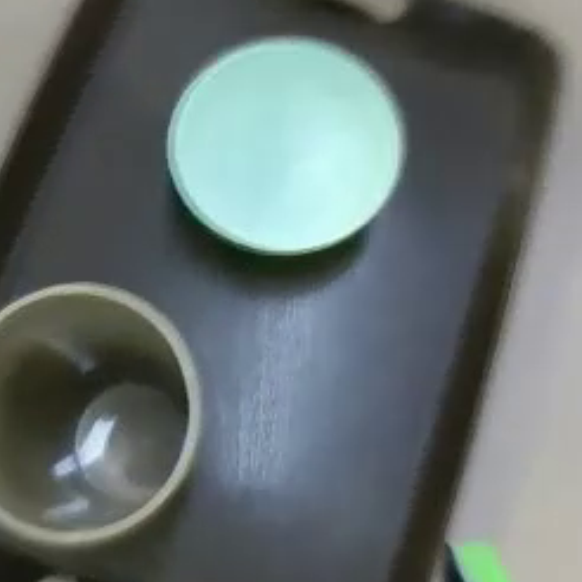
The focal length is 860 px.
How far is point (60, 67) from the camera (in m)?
0.48
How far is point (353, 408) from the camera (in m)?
0.44
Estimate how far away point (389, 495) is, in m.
0.42
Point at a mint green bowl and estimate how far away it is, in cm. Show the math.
Position in the image: (287, 133)
Endpoints: (169, 146), (403, 146)
Size in pixels = 403 - 169 = 234 px
Real size: about 11.8 cm
Distance = focal length * real size / size in pixels = 860 * 11.8 / 234 = 43.4 cm
